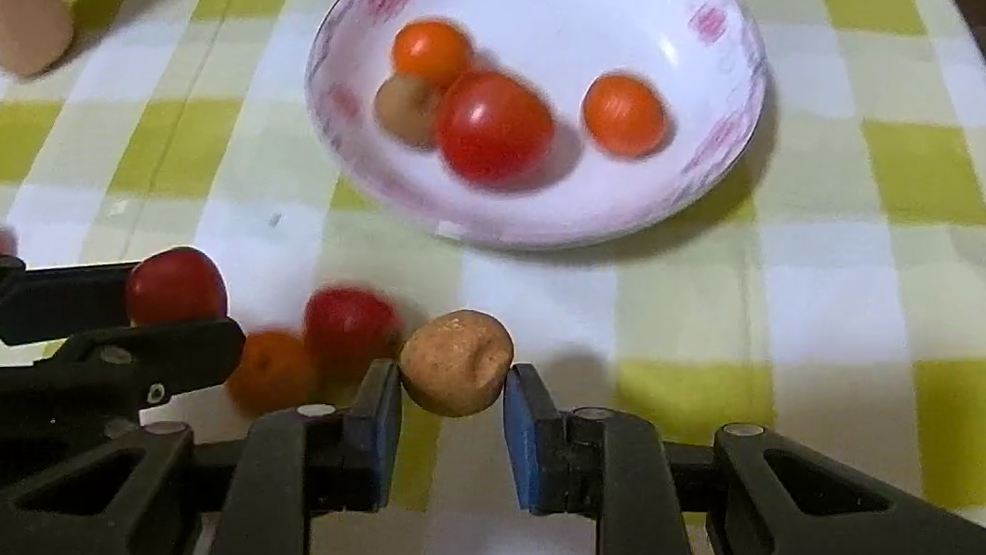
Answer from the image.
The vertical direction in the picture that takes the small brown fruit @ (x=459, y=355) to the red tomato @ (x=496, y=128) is up.
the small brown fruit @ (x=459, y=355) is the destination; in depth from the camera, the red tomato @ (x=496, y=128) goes closer
